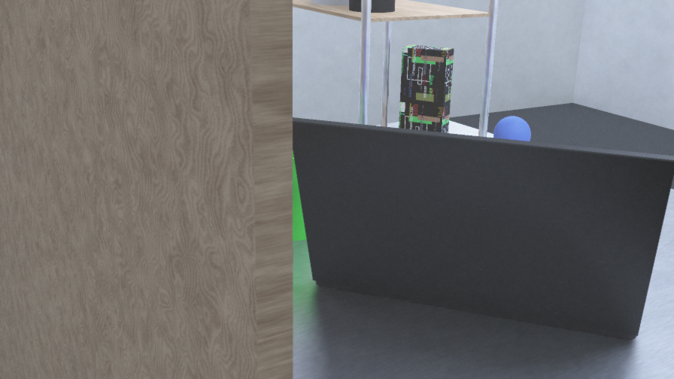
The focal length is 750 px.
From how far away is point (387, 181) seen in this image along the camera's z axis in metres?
0.719

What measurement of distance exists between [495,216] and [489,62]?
0.554 metres

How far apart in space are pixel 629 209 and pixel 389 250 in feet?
0.785

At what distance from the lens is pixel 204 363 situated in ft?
1.417

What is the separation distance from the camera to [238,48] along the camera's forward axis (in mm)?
330

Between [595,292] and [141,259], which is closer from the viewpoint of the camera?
[141,259]

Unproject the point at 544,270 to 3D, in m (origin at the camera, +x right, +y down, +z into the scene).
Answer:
(0.200, 0.078, 0.723)

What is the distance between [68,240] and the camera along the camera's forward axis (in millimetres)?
667

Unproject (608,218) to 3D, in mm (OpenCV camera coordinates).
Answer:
(241, 26, 663)

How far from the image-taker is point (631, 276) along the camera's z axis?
2.277ft

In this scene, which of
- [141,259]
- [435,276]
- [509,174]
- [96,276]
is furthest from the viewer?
[435,276]

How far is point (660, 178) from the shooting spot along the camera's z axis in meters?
0.623

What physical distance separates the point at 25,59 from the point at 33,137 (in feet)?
0.253

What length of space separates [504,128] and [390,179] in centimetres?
67.9

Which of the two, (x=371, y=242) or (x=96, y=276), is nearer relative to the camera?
(x=96, y=276)

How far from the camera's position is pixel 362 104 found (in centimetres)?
110.6

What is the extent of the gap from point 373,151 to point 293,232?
0.946ft

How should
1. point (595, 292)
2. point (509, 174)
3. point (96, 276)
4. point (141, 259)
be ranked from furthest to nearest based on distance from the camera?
point (595, 292), point (509, 174), point (96, 276), point (141, 259)

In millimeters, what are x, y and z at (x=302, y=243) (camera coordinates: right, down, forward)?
(-45, 69, 958)

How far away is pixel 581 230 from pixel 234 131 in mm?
434

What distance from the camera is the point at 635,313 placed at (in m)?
0.719

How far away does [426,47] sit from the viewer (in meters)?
1.421

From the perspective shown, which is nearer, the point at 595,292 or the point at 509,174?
the point at 509,174
